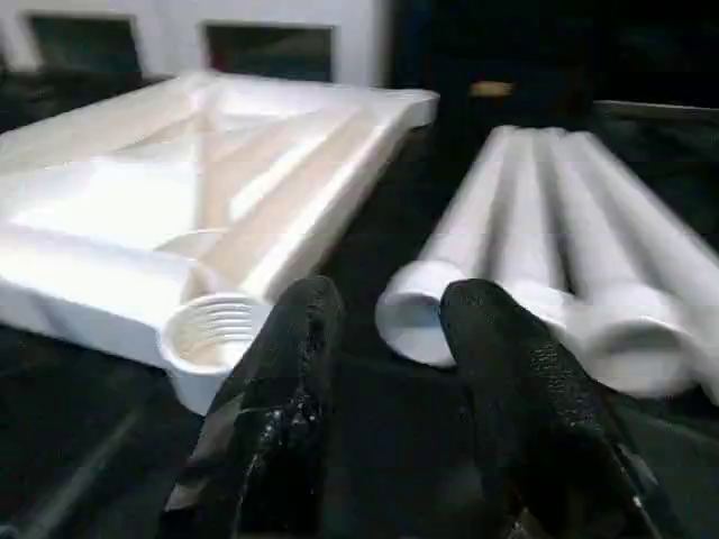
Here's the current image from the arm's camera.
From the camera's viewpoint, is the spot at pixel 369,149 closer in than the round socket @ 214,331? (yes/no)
No.
